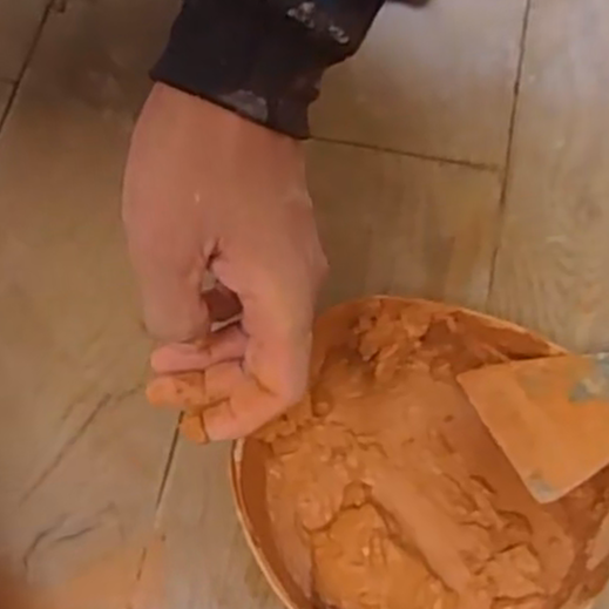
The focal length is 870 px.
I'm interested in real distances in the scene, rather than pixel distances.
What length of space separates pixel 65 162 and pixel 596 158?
1.046ft

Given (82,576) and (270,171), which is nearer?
(270,171)

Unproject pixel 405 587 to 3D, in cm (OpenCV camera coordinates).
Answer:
(4.7, 13.2, 39.5)

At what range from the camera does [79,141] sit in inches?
20.95

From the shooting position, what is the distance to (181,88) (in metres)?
0.298

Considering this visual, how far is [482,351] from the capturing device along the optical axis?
0.456 meters

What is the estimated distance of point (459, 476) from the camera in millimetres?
438

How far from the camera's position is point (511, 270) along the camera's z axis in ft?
1.626

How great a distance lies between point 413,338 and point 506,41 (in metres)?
0.238

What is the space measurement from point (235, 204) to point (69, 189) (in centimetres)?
25.1

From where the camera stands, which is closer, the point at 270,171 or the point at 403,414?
the point at 270,171

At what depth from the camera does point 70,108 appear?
54.3 cm

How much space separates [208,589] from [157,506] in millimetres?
49

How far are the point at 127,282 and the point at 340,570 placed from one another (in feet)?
0.656

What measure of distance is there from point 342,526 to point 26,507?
0.157 m

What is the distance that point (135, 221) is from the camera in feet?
0.995

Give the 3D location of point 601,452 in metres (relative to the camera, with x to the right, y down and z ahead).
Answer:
(0.136, 0.068, 0.391)

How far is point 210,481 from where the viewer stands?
0.438 m

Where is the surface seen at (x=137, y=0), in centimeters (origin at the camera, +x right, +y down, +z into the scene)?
(-10.7, -19.5, 58.1)

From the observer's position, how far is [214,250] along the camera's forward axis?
0.308m
